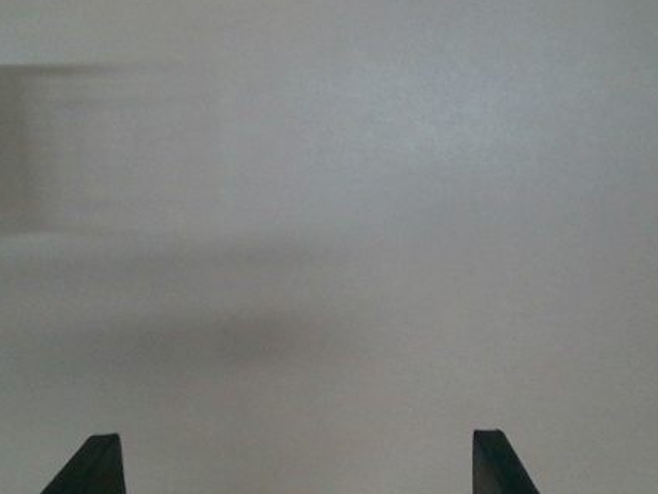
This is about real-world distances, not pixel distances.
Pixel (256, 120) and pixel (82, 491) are 513 mm apart.
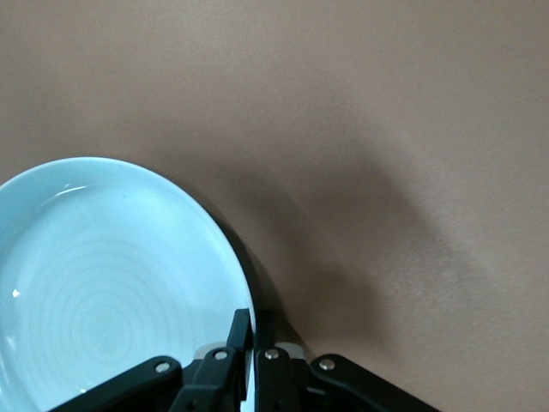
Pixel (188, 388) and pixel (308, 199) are 91 mm apart.
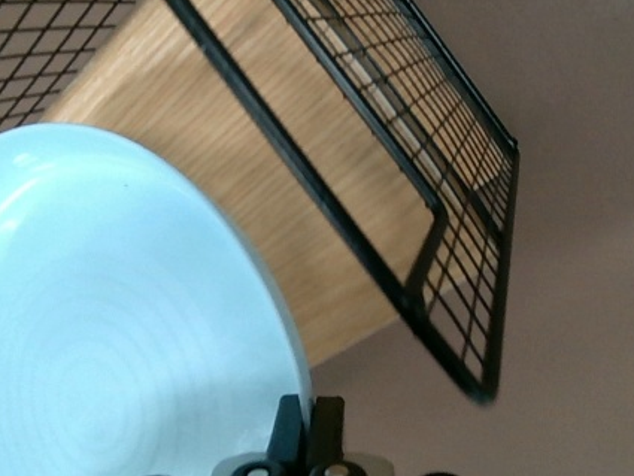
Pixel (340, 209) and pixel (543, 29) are 251 mm apart.
